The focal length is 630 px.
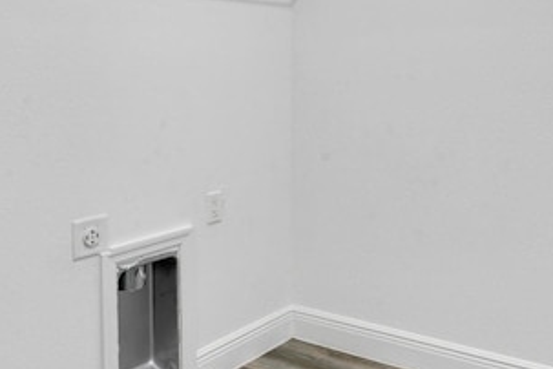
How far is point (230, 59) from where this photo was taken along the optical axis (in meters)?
2.37

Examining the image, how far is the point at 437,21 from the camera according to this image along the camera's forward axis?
2.20 metres

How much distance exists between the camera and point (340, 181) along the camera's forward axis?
257 centimetres

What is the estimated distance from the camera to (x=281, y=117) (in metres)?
2.64

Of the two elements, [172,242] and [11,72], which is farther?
[172,242]

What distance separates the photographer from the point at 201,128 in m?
2.30

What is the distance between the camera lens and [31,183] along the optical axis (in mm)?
1841

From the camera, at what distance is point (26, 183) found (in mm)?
1830

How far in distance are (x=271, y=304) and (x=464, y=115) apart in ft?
3.69

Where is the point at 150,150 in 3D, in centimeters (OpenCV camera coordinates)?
(-40, -12, 213)

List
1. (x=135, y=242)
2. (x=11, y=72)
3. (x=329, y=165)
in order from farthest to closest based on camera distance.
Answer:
(x=329, y=165) > (x=135, y=242) > (x=11, y=72)

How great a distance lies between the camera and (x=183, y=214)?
228 centimetres

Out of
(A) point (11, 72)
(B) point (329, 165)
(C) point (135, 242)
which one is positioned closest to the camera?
(A) point (11, 72)

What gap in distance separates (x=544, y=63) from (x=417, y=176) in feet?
2.07

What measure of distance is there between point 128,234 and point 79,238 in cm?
18

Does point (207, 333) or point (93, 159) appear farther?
point (207, 333)

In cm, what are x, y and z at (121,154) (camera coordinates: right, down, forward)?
(-47, -10, 205)

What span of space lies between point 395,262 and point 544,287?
58cm

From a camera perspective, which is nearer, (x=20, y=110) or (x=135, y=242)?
(x=20, y=110)

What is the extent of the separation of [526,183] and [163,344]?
138cm

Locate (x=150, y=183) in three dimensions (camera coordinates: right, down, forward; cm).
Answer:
(-40, -1, 215)

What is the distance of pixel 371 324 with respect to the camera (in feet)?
8.37

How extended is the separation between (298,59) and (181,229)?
0.87 meters
